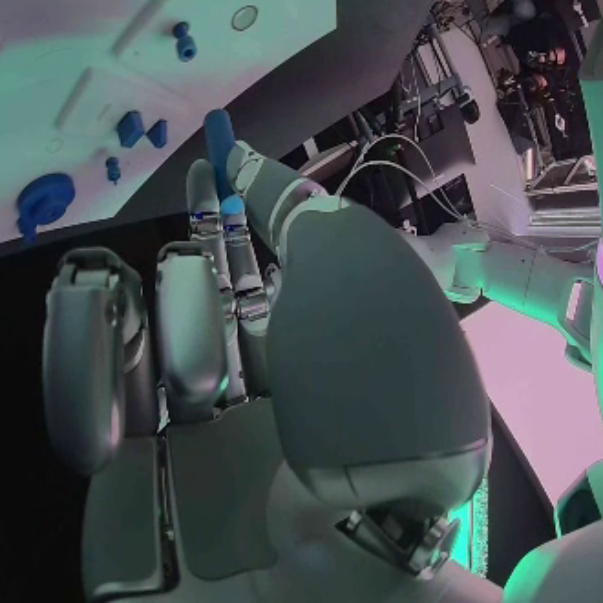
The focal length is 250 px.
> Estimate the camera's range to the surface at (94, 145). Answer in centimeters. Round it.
15 cm
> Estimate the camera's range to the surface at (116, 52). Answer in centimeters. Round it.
9 cm
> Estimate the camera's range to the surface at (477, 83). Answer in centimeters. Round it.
207 cm
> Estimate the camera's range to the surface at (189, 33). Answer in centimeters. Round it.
11 cm
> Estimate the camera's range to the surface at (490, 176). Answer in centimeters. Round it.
249 cm
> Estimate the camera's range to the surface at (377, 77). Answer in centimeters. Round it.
41 cm
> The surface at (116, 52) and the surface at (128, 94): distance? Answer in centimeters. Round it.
4 cm
